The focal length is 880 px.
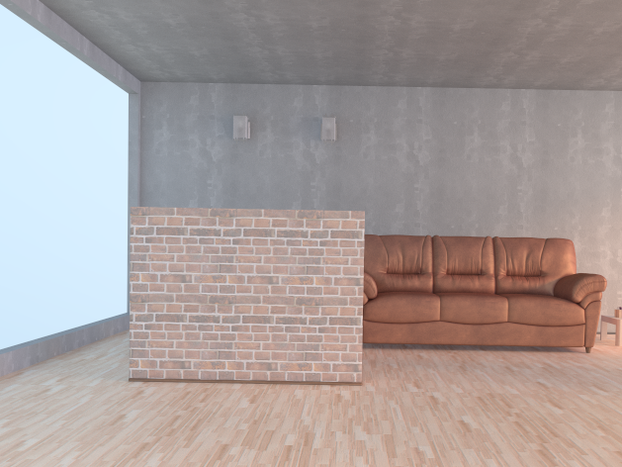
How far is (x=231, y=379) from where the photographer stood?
209 inches

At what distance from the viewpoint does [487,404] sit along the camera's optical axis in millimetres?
4681

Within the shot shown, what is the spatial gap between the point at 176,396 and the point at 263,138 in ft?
15.0

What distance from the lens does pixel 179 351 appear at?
5327 millimetres

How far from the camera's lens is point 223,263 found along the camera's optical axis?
17.5 ft

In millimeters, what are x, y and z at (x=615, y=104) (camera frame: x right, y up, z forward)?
(3087, 1307, 8856)

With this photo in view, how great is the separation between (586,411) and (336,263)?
1.69m

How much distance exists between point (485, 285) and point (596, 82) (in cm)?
238

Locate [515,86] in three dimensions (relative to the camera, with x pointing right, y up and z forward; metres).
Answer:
(2.04, 1.46, 8.76)

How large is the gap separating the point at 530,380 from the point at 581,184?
3.83 metres

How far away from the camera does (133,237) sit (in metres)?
5.35

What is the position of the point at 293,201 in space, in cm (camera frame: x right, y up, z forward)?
(-18, 32, 898)

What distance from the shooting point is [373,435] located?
385 cm

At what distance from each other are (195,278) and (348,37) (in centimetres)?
260

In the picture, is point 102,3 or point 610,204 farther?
point 610,204

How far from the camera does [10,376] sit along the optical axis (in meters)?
5.47

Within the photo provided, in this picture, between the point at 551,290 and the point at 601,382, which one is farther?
the point at 551,290

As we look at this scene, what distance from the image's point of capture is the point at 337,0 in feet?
19.4

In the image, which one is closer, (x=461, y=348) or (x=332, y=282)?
(x=332, y=282)

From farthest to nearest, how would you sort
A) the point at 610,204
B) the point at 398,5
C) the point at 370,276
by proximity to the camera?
the point at 610,204 > the point at 370,276 > the point at 398,5

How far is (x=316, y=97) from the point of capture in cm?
898

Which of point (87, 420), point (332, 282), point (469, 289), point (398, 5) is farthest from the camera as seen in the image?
point (469, 289)

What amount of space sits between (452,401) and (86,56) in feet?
14.1
